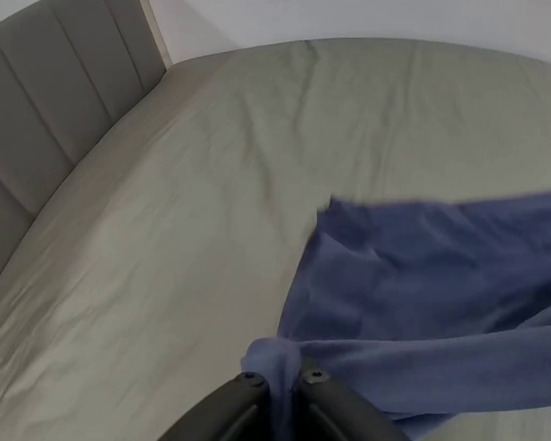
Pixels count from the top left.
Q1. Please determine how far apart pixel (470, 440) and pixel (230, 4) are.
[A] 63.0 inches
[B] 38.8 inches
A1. B

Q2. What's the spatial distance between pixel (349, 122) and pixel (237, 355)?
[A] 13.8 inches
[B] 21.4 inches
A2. A

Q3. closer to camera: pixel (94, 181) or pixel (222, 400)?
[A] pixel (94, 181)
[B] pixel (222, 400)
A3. B

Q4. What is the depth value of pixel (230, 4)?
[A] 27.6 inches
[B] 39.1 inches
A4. A

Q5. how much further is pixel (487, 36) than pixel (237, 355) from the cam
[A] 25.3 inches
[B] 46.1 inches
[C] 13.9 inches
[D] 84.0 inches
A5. C

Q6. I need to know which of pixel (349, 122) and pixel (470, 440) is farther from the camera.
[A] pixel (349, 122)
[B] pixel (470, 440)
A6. A

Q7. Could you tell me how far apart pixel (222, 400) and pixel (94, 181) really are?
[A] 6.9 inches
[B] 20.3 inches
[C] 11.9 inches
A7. B

